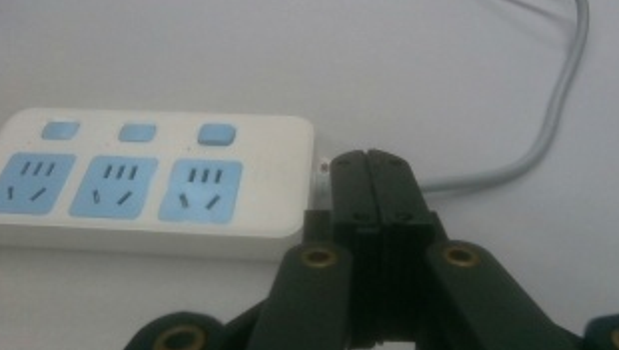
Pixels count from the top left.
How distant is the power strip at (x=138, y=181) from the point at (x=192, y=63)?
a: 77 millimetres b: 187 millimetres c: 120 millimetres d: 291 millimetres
c
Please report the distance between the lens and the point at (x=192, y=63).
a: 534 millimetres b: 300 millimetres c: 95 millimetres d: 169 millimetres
b
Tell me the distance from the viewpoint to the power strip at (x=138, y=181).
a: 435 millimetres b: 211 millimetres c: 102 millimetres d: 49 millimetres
b
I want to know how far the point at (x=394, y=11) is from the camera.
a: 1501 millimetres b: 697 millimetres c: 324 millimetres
c
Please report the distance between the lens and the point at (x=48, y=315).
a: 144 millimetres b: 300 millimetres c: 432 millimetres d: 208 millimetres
d
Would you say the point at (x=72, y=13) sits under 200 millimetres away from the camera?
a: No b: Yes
a
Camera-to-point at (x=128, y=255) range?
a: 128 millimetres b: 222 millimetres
b
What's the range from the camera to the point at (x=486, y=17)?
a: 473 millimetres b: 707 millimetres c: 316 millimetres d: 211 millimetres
c
